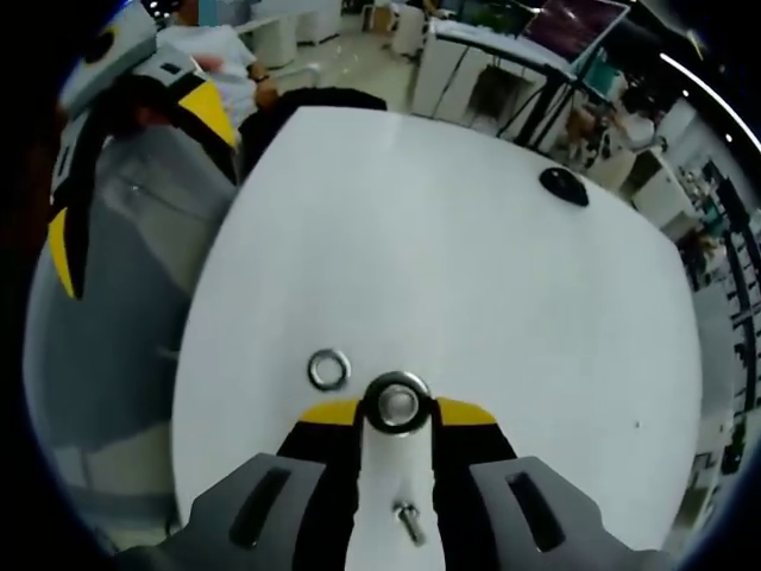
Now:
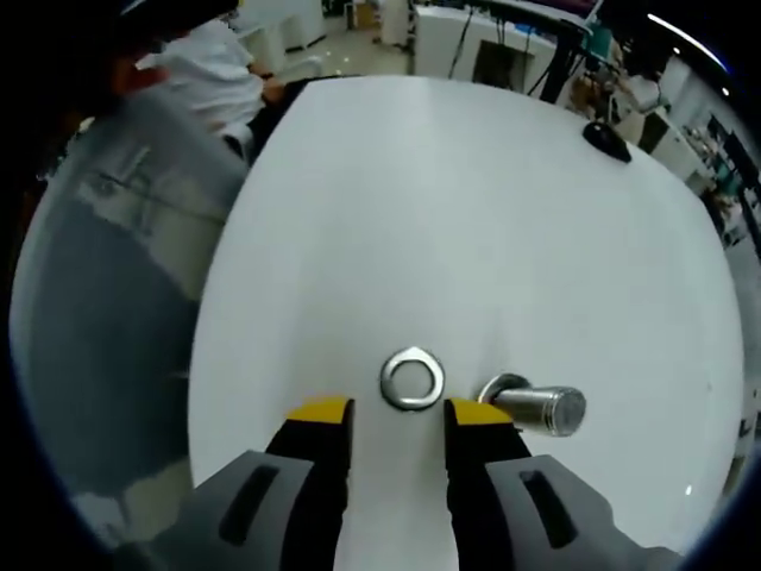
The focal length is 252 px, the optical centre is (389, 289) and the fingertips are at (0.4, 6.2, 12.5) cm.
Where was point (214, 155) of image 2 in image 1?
[211, 172]
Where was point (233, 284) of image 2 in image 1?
[220, 287]
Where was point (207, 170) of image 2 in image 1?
[204, 182]
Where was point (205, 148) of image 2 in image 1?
[205, 164]
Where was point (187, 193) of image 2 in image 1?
[184, 195]
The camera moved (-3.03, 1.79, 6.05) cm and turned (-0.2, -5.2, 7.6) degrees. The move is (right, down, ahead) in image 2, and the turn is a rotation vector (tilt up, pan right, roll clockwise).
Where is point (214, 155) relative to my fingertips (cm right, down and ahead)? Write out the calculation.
Match in image 1: (211, 172)
Lens distortion: too large to triangulate
Depth ≈ 17.3 cm
Right of the camera ≈ -16.8 cm
Down from the camera ≈ -13.0 cm
Offset = (right, down, depth) − fingertips = (-16.8, -13.0, 17.3) − (0.4, 6.2, 12.5) = (-17.2, -19.2, 4.8) cm
Between the fingers? no
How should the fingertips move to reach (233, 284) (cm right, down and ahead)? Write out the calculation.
Match in image 1: (220, 287)
Lens distortion: too large to triangulate
Depth ≈ 15.0 cm
Right of the camera ≈ -10.7 cm
Down from the camera ≈ -0.3 cm
Offset = (right, down, depth) − fingertips = (-10.7, -0.3, 15.0) − (0.4, 6.2, 12.5) = (-11.1, -6.5, 2.5) cm
Between the fingers? no
